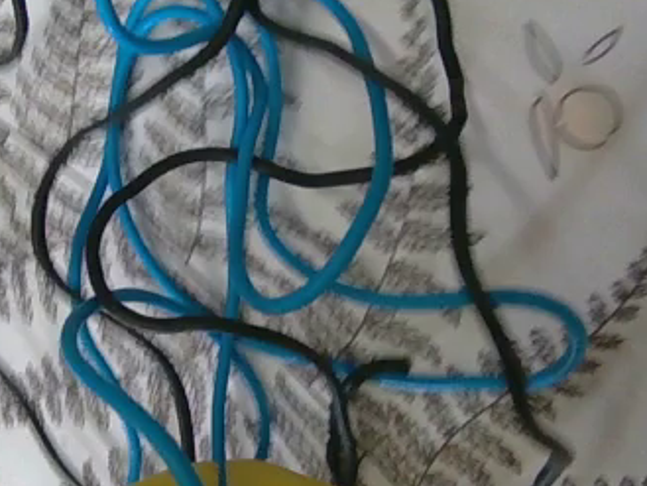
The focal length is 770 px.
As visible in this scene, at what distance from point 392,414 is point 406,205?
0.028m

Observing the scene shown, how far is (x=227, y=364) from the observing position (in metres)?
0.111

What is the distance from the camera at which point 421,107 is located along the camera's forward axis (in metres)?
0.102

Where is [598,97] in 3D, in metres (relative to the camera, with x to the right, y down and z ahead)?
(0.033, -0.018, 0.097)

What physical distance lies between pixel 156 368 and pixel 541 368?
5.4 cm

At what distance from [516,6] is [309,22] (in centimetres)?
2.6

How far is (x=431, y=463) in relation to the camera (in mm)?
107

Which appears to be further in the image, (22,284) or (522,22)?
(22,284)

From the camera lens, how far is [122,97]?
0.111 meters

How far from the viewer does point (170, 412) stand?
0.115 m

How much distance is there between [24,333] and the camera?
0.391 feet

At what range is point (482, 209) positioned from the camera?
4.01 inches

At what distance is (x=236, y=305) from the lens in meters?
0.110

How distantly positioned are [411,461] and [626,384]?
2.9 centimetres

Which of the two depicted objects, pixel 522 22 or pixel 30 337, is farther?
pixel 30 337

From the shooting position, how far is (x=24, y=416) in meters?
0.121

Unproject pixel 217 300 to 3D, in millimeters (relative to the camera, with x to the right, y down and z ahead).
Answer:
(-16, 8, 111)

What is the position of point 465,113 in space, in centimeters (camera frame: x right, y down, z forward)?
(1.8, -1.7, 10.1)

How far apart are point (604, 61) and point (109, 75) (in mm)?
67

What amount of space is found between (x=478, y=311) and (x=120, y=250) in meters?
0.052
